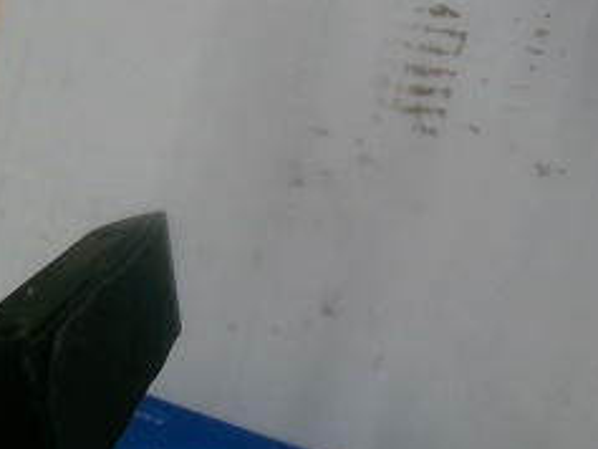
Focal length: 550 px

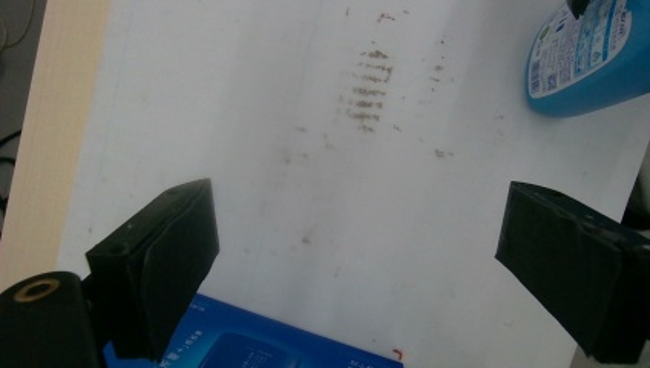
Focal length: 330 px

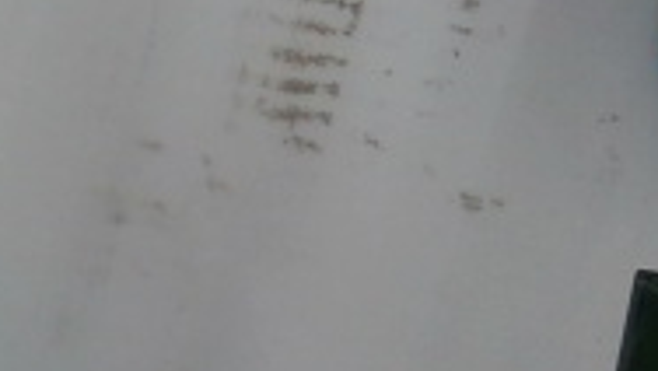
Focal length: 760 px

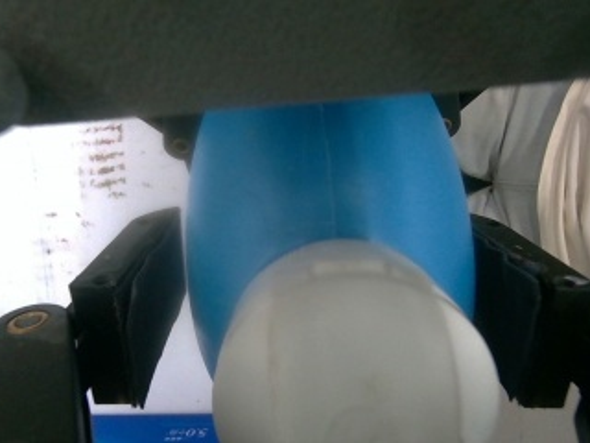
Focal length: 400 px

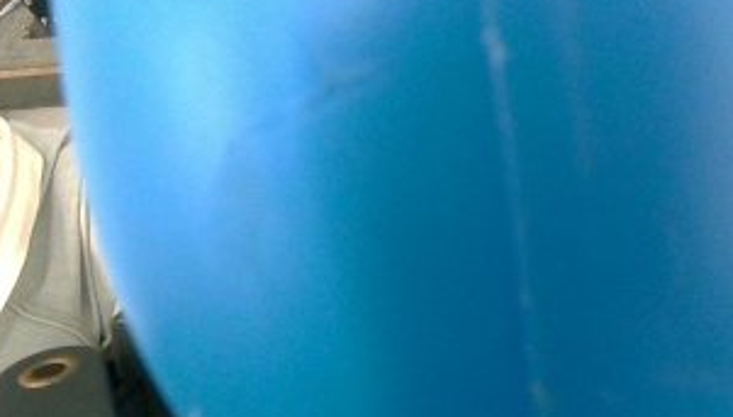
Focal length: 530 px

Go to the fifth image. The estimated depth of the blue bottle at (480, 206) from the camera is 46 millimetres.
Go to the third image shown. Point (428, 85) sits 305 millimetres from the camera.
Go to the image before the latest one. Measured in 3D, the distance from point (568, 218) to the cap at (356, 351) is 463 millimetres.
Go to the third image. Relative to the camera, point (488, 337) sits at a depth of 300 millimetres.
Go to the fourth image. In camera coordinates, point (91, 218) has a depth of 332 millimetres.
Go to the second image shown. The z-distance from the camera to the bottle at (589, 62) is 203 millimetres.
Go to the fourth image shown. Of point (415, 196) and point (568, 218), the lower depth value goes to point (415, 196).
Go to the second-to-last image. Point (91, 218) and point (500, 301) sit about 332 millimetres from each other.
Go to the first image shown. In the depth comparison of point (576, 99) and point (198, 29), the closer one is point (576, 99).
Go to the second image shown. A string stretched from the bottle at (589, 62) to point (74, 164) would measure 456 millimetres.
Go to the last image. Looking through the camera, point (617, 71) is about 44 millimetres away.
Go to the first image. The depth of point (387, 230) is 308 millimetres.
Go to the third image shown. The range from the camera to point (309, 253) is 298 millimetres.
